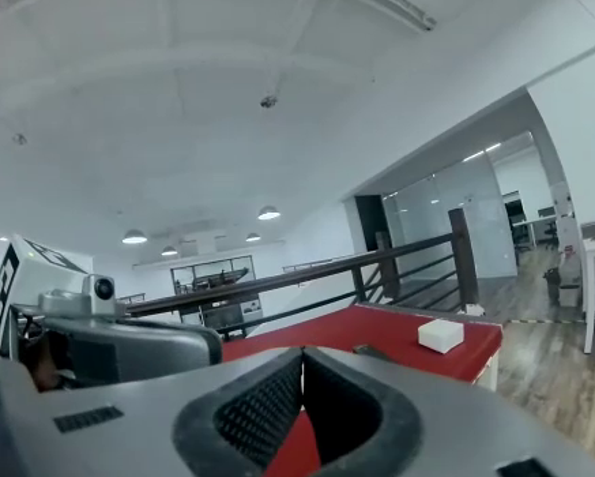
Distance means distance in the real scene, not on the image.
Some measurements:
- dist the spot at pixel x=369, y=181 to the spot at pixel x=298, y=173: 2.59 m
- the spot at pixel x=298, y=173 distance to camera: 5.62 m
- depth to the spot at pixel x=243, y=59: 2.17 m
